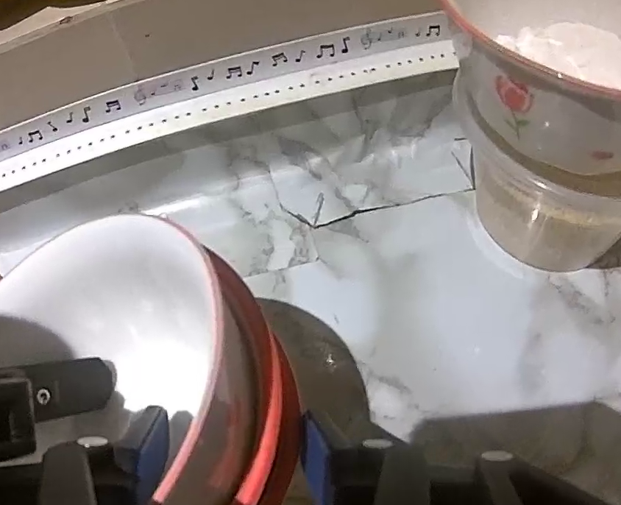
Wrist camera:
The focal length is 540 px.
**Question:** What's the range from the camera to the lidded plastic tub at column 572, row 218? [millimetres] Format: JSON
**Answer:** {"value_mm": 223}

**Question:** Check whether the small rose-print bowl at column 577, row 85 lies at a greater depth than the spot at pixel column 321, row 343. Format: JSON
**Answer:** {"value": false}

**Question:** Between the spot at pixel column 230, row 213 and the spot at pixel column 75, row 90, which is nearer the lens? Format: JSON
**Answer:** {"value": "spot at pixel column 75, row 90"}

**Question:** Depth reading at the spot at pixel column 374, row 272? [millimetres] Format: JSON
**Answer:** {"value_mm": 264}

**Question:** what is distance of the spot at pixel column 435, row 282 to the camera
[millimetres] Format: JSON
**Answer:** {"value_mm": 258}

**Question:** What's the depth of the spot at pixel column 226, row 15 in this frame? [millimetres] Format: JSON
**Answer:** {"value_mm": 234}

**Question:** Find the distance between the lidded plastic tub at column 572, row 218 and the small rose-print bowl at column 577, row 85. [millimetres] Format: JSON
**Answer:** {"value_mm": 90}

